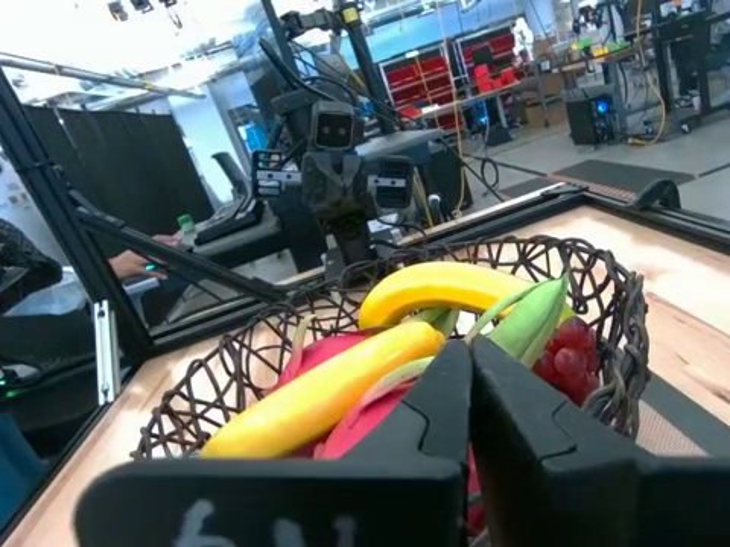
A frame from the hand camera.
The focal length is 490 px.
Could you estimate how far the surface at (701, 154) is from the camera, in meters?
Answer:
3.254
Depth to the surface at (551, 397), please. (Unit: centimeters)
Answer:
7.2
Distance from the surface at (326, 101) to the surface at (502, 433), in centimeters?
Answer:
58.2
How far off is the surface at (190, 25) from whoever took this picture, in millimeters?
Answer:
4647
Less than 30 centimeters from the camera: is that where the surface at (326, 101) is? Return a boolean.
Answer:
false
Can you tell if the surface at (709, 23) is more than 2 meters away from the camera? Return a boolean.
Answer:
true
